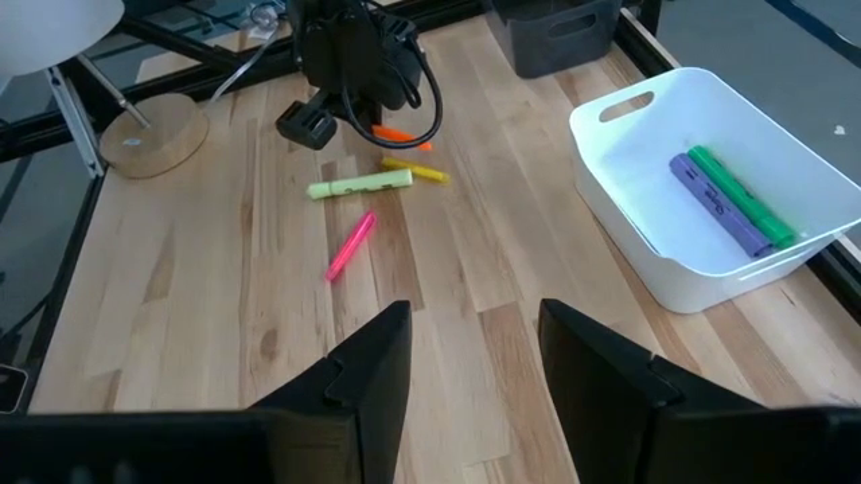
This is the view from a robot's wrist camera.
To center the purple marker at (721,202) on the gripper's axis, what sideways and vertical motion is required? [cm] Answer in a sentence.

Go 24.0 cm to the right and 4.6 cm down.

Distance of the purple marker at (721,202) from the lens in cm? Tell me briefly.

Looks like 38.1 cm.

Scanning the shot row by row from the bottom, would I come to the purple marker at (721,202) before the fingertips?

No.

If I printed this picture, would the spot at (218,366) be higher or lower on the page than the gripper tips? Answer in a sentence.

In the picture, the spot at (218,366) appears lower than the gripper tips.

